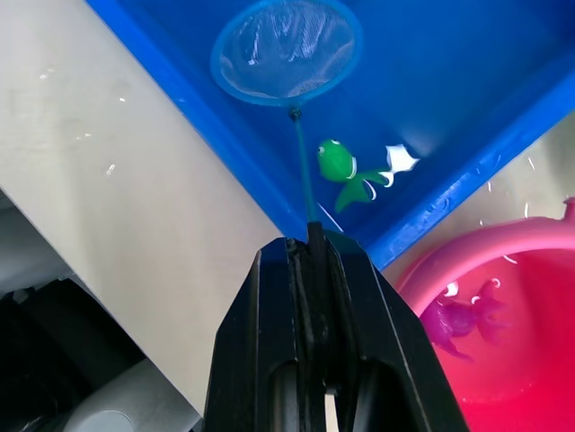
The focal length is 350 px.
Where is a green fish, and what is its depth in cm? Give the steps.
Pixel: (338, 164)
Edges: (344, 147), (366, 202)
Apparent size = √((366 − 344)² + (202 − 147)²) = 59 px
Physical size ≈ 3.2 cm
Depth = focal length × physical size ÷ apparent size = 350 × 3.2 ÷ 59 = 19.0 cm
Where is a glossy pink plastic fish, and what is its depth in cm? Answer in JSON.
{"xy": [447, 319], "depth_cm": 19.1}
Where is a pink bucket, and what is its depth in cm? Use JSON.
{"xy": [516, 386], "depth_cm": 19.1}
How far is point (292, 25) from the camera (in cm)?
17.4
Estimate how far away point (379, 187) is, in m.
0.191
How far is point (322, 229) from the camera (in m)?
0.085
